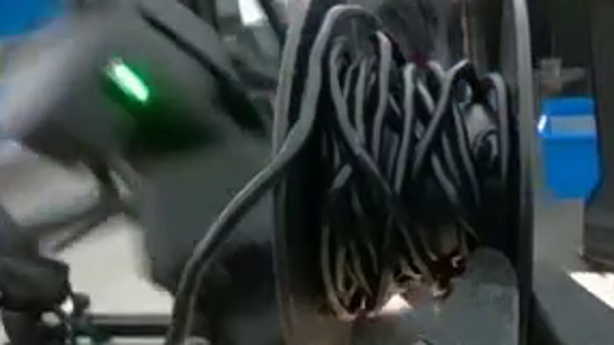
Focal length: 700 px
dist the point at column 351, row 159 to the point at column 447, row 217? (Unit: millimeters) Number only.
19
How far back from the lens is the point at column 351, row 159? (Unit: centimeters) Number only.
11.7
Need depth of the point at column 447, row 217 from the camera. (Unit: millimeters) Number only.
116
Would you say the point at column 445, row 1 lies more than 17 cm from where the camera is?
Yes
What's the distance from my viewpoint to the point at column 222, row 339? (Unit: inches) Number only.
10.0
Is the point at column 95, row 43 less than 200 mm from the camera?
No
